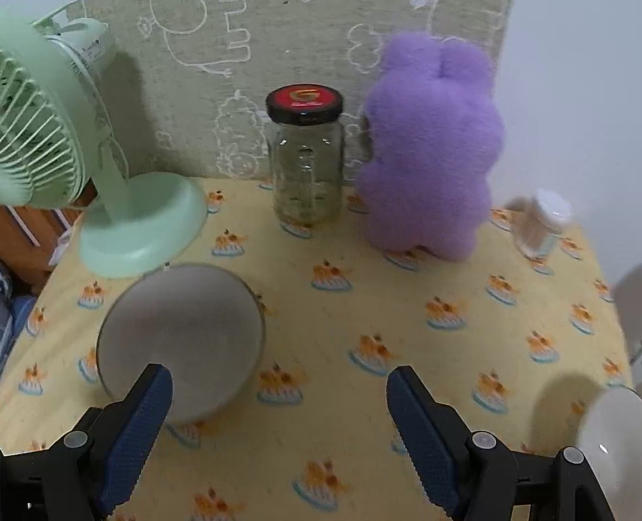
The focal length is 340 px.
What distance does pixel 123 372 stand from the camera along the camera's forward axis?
0.672ft

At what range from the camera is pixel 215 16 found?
275mm

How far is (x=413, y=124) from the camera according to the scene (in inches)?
10.90

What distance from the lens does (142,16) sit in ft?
0.87

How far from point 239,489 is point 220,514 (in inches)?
1.00

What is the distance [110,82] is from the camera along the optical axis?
1.071 ft

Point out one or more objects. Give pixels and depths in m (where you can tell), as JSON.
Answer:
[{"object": "small white-capped container", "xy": [542, 223], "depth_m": 0.324}, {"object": "white bowl", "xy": [620, 444]}, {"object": "purple plush toy", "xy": [431, 145], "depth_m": 0.277}, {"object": "glass jar", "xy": [307, 162]}]

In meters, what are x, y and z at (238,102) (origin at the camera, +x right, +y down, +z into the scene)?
(-0.090, -0.184, 0.356)

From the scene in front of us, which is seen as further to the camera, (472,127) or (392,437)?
(472,127)

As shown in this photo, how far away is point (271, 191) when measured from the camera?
0.41 metres

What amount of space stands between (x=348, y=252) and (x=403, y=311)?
0.281 feet

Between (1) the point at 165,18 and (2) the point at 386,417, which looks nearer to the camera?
(2) the point at 386,417

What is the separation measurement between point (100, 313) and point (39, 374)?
0.10 meters

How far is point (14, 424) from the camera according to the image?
203mm

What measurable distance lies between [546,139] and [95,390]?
1.840 feet

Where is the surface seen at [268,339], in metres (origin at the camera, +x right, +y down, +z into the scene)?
(-0.045, 0.068, 0.288)

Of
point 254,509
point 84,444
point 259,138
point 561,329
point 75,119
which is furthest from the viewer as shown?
point 259,138

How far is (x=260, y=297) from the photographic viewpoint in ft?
1.04
